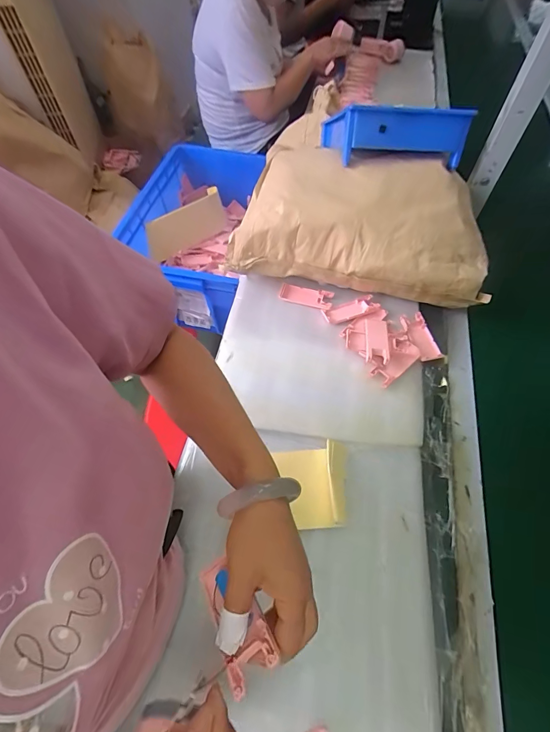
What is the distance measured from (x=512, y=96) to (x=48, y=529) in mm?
818

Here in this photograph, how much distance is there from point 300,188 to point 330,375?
0.347 meters

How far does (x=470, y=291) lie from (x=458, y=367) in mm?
136

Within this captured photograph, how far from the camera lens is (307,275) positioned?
653 mm

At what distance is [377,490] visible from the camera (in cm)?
50.4

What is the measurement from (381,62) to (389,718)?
1744 mm

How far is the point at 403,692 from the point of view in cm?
39.1

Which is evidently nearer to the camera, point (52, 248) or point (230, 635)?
point (52, 248)

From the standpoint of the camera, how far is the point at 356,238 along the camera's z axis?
58.5cm

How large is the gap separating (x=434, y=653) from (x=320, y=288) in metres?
0.578

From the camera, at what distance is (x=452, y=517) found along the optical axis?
1.595ft

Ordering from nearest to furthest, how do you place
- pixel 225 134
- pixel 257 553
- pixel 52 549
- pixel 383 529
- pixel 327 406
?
pixel 52 549 → pixel 257 553 → pixel 383 529 → pixel 327 406 → pixel 225 134

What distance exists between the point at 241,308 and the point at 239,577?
1.675ft

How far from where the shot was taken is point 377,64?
4.218 feet

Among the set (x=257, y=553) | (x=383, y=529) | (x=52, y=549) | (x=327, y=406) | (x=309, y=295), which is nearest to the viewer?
(x=52, y=549)

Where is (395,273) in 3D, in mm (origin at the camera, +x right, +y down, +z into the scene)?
(205, -158, 597)

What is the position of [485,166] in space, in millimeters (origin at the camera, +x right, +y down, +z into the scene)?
(379, -359, 631)

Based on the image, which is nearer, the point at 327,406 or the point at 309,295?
the point at 327,406

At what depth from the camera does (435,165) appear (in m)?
0.616

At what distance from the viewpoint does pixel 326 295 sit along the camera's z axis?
69.2cm

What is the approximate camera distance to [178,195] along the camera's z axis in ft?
3.757

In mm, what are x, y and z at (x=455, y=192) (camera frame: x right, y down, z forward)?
(318, -305, 617)

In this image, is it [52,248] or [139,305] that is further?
[139,305]
